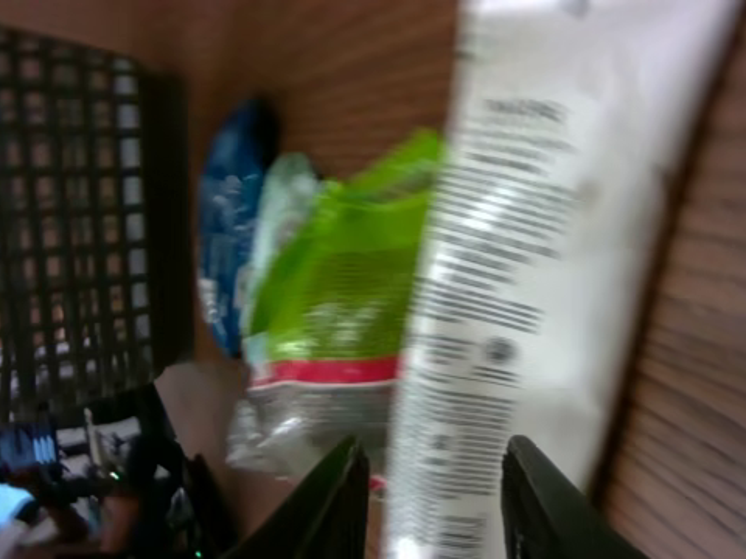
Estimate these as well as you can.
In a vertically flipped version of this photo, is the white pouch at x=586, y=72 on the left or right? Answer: right
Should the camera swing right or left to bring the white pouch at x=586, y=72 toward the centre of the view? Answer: right
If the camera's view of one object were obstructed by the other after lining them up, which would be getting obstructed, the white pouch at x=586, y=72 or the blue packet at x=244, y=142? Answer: the blue packet
